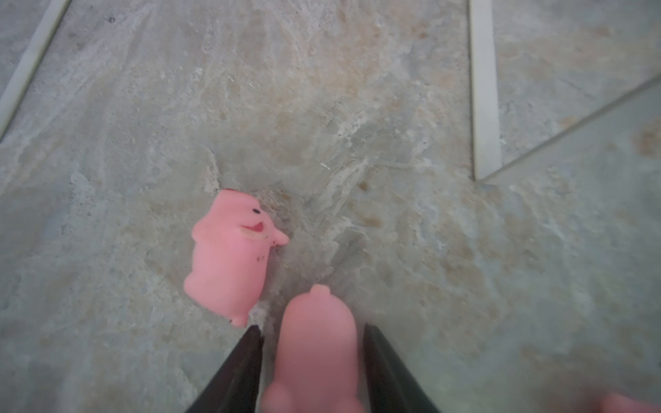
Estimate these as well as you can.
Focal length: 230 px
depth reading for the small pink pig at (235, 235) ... 3.4 inches
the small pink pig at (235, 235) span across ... 1.2 inches
